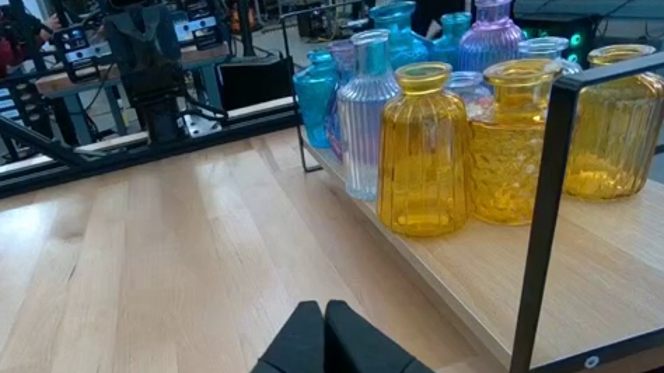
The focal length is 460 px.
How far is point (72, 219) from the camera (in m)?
0.58
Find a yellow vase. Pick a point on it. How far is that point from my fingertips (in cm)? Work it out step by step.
Where the fingertips would meet: at (319, 326), depth ≈ 10.9 cm
Yellow vase: at (422, 198), depth ≈ 31.6 cm
Forward = object depth − fingertip depth = 31.6 − 10.9 = 20.7 cm
Right of the fingertips ≈ 9.2 cm
Down from the fingertips ≈ -5.4 cm
Total distance = √(forward² + right² + down²) = √(20.7² + 9.2² + (-5.4)²) = 23.3 cm
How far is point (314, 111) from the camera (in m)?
0.47
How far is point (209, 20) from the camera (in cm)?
54.0
